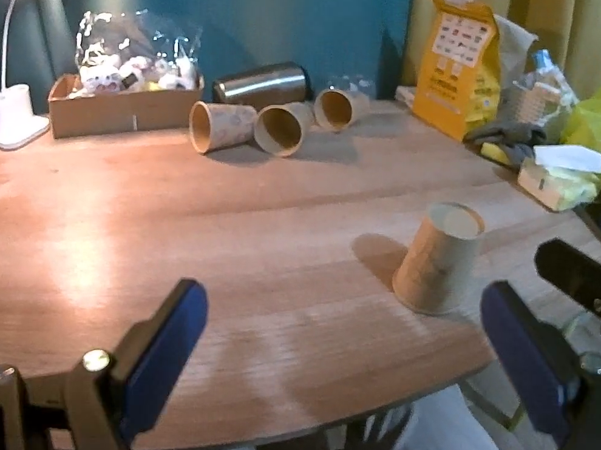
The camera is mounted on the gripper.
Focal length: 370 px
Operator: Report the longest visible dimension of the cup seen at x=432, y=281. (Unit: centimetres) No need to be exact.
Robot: Estimated 10 cm.
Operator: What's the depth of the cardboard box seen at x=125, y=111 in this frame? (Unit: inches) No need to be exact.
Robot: Estimated at 19 in.
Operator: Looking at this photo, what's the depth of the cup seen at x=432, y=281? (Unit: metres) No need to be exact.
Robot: Estimated at 0.30 m.
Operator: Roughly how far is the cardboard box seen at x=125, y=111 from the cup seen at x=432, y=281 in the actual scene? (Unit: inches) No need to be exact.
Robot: The distance is about 19 in.
